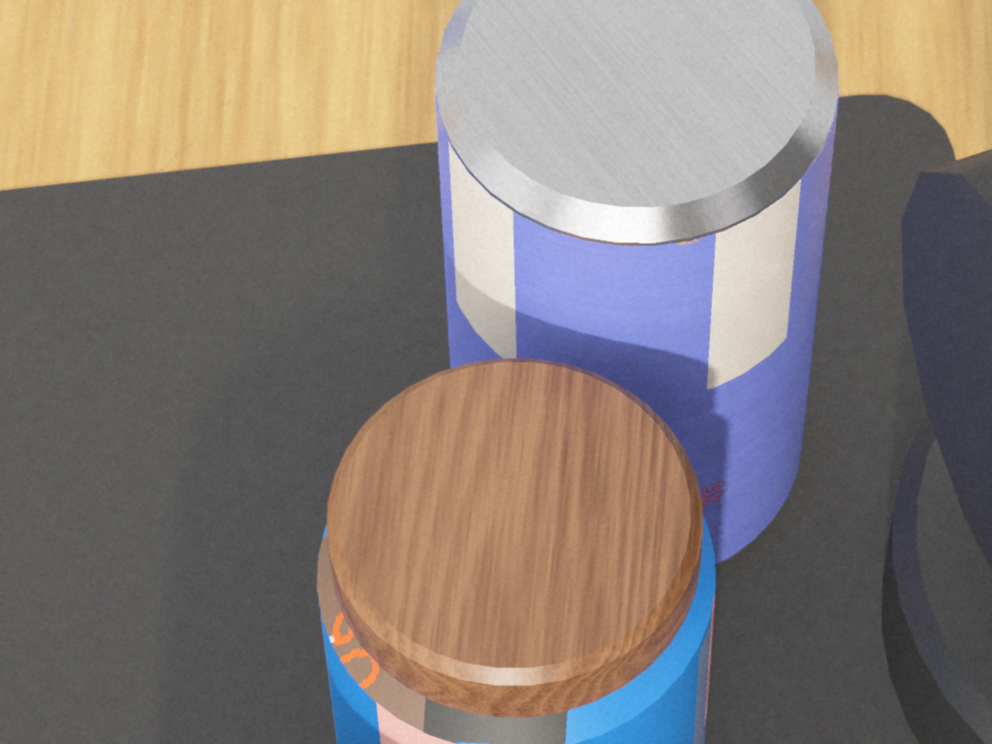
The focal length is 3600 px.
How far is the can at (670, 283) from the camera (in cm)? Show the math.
True size ≈ 6.4 cm
Opposite edges: (446, 283), (819, 283)
Size in the image = 819 - 446 = 373 px
Depth = focal length × true size / size in the image = 3600 × 6.4 / 373 = 61.8 cm
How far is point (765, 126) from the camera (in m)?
0.58
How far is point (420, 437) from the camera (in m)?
0.58
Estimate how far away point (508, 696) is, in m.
0.56
